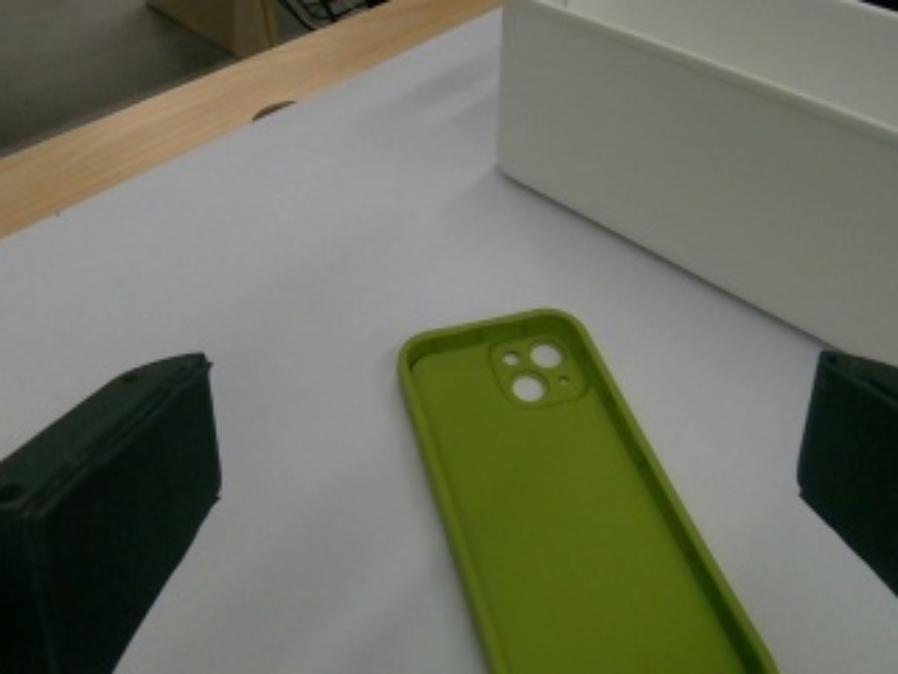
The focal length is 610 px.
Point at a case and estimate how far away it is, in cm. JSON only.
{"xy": [565, 476], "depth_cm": 21.2}
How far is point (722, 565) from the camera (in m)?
0.197
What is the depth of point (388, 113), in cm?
35.5
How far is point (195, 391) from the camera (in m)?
0.078
